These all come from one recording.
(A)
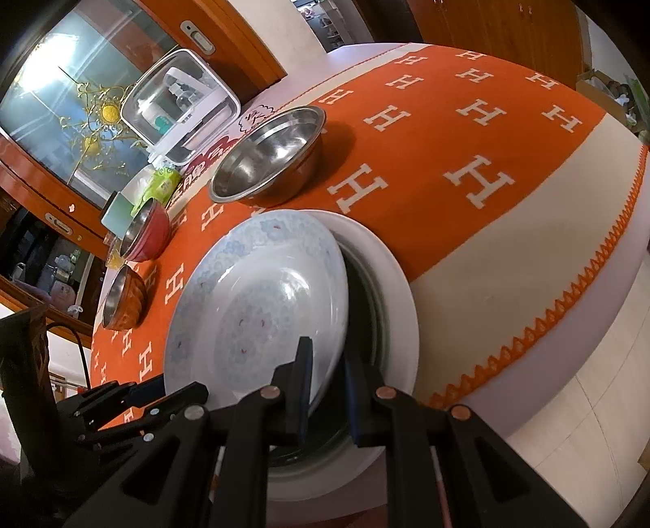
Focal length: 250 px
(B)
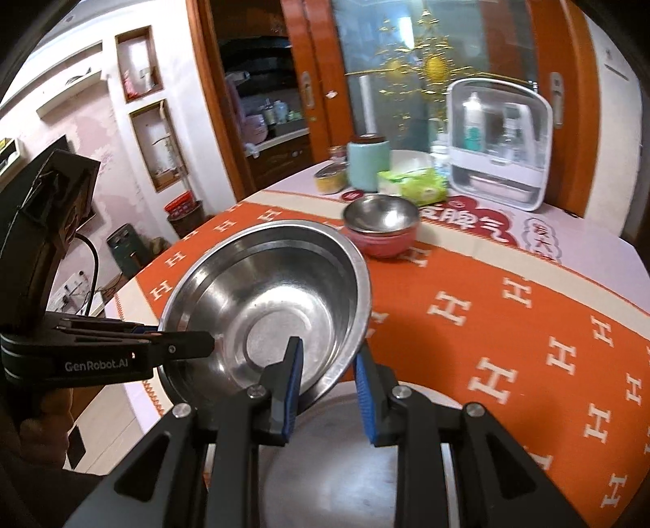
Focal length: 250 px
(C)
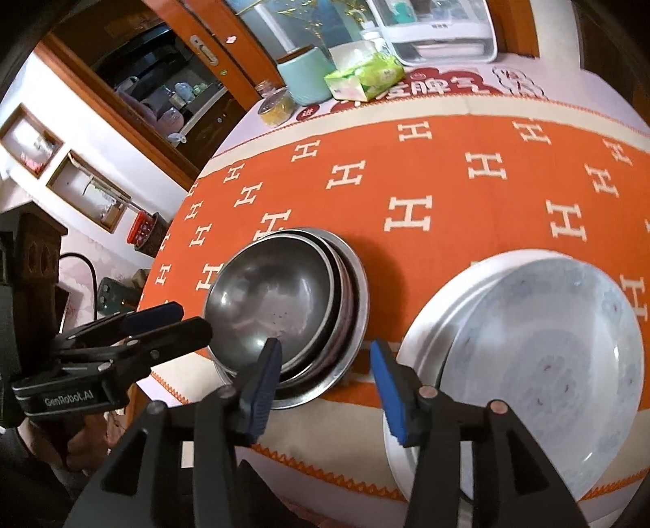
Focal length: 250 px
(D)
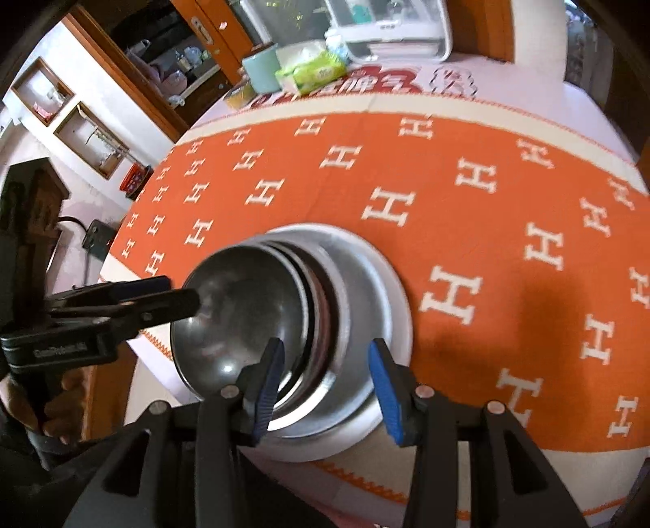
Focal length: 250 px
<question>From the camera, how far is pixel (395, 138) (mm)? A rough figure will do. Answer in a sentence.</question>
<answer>The depth of pixel (395, 138) is 285 mm.</answer>
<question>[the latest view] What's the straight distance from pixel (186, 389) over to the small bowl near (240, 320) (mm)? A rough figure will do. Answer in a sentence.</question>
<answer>In the real scene, pixel (186, 389) and the small bowl near (240, 320) are separated by 180 mm, point to point.</answer>
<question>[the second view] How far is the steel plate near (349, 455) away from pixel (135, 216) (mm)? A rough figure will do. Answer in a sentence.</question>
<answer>The actual distance between the steel plate near (349, 455) and pixel (135, 216) is close to 1832 mm.</answer>
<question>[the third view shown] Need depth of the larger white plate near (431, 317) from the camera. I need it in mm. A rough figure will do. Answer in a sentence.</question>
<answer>The z-distance from the camera to the larger white plate near (431, 317) is 166 mm.</answer>
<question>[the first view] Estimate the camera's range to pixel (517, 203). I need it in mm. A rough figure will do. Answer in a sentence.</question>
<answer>The camera is separated from pixel (517, 203) by 135 mm.</answer>
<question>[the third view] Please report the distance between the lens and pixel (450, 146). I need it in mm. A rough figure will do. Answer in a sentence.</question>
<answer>Pixel (450, 146) appears at a camera distance of 246 mm.</answer>
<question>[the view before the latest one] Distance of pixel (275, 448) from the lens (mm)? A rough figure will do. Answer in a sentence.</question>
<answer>The distance from the camera to pixel (275, 448) comes out to 189 mm.</answer>
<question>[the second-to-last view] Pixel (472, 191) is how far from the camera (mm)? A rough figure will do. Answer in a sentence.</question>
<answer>Pixel (472, 191) sits 211 mm from the camera.</answer>
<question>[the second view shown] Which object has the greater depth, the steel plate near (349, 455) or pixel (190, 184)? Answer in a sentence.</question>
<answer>Of the steel plate near (349, 455) and pixel (190, 184), the one with the larger depth is pixel (190, 184).</answer>
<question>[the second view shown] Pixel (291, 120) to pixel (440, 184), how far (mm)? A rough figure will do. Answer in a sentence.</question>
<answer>Taking depth into account, pixel (291, 120) and pixel (440, 184) are 1563 mm apart.</answer>
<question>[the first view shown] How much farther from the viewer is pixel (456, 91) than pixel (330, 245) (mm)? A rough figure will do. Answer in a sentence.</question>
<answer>Relative to pixel (330, 245), pixel (456, 91) is further back by 72 mm.</answer>
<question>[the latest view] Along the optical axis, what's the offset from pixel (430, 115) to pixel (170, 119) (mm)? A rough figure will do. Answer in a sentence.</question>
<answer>The additional distance from the camera to pixel (170, 119), beyond pixel (430, 115), is 706 mm.</answer>
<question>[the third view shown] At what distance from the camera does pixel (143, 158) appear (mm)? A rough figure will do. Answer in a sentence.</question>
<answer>Seen from the camera, pixel (143, 158) lies at a depth of 1014 mm.</answer>
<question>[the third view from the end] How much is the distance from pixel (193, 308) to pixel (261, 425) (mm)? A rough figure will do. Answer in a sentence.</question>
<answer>distance from pixel (193, 308) to pixel (261, 425) is roughly 141 mm</answer>
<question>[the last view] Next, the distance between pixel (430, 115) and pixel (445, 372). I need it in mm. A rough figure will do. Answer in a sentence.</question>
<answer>The distance from pixel (430, 115) to pixel (445, 372) is 343 mm.</answer>
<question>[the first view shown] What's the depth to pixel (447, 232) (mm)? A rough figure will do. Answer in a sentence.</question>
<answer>Pixel (447, 232) lies at roughly 154 mm from the camera.</answer>
